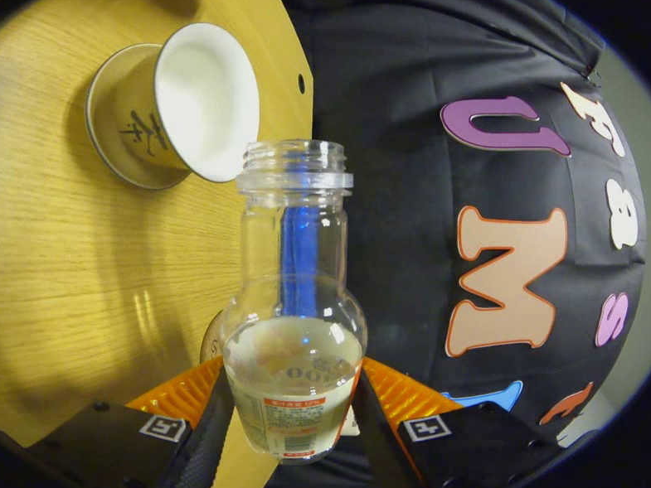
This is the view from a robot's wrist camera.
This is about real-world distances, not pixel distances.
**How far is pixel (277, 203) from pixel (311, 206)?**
It's about 11 mm.

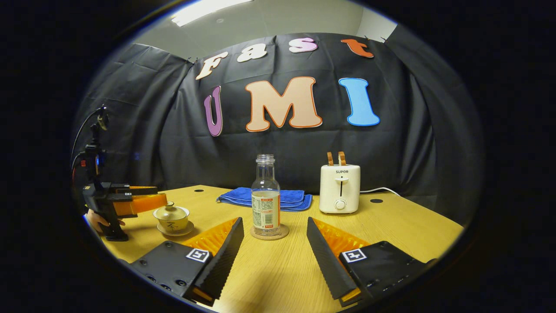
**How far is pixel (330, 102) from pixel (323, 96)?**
It's about 53 mm.

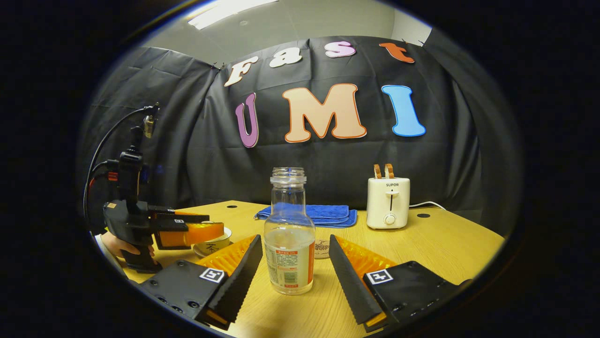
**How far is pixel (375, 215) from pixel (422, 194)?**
It's about 363 mm.

